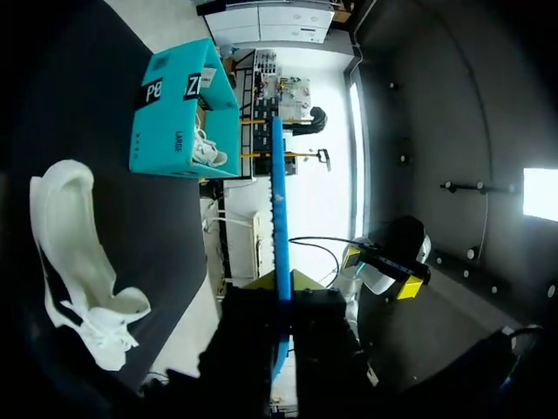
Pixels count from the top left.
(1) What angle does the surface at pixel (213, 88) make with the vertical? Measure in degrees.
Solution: 1 deg.
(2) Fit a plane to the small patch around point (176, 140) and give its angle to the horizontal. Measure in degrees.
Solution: 89 deg.
